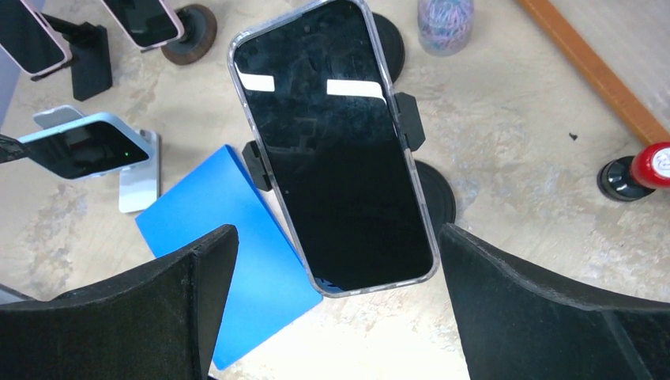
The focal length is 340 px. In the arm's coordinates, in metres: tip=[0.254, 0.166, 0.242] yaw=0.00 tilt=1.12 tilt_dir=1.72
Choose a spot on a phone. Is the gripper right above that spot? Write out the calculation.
Phone: at (306, 59)
Where the gripper would land: (359, 237)
Offset right in the picture ≈ -0.014 m
Offset up in the picture ≈ 0.082 m
Picture right, in the arm's axes = (cos(yaw), sin(yaw)) = (cos(0.00), sin(0.00)) = (1.000, 0.000)
Picture up, in the arm's axes = (-sin(yaw), cos(yaw)) = (0.000, 1.000)
Move = offset right × picture right + offset up × picture up = -0.014 × (1.000, 0.000) + 0.082 × (0.000, 1.000) = (-0.014, 0.082) m
Goal = tip + move = (0.254, 0.166) + (-0.014, 0.082) = (0.240, 0.248) m
Distance to move = √((-0.014)² + 0.082²) = 0.083 m
Lined up (within 0.02 m)? 0.083 ≥ 0.02, so no
